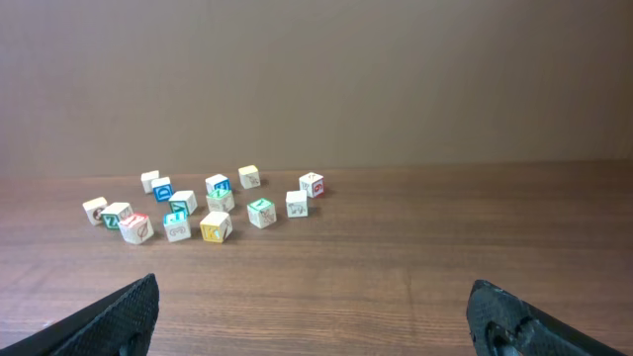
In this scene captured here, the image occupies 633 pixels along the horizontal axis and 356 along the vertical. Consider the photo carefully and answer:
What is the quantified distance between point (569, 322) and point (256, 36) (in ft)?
1.87

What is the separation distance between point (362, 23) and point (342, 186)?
0.28m

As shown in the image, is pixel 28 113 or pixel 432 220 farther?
pixel 28 113

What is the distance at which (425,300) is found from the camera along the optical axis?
0.33m

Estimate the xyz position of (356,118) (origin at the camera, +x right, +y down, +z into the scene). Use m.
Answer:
(0.081, -0.112, 0.604)

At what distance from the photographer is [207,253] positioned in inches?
16.70

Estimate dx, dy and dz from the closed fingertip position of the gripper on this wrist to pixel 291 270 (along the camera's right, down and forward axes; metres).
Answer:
(-0.026, 0.076, 0.288)

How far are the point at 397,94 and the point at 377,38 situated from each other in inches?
4.07

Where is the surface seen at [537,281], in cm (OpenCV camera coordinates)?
(23.8, 11.0, 33.8)

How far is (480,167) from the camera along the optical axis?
596 mm

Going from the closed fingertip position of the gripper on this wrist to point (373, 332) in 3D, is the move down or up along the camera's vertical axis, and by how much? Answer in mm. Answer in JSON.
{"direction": "down", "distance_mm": 110}

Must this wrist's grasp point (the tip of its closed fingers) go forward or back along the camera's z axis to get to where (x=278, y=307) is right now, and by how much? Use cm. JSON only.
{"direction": "forward", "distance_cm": 23.8}

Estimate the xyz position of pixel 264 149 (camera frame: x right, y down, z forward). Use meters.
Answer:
(-0.098, -0.056, 0.647)

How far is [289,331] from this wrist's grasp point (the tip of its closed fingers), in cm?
24.0

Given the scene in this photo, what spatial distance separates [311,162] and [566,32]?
48.1 cm

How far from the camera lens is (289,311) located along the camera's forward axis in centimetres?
32.7

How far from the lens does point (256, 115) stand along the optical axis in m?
0.62

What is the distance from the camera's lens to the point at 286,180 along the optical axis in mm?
611

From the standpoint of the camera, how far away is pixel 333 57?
22.08 inches

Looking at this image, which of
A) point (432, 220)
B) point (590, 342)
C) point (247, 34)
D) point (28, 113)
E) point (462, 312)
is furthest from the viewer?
point (28, 113)

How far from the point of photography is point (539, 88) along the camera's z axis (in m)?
0.55

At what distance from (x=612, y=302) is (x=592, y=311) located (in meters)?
0.03

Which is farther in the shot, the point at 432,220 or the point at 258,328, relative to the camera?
the point at 432,220

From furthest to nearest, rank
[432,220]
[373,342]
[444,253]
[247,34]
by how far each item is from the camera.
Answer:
[247,34] > [432,220] > [444,253] > [373,342]

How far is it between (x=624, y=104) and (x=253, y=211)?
654 millimetres

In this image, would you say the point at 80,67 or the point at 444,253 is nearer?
the point at 444,253

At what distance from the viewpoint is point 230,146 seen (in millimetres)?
650
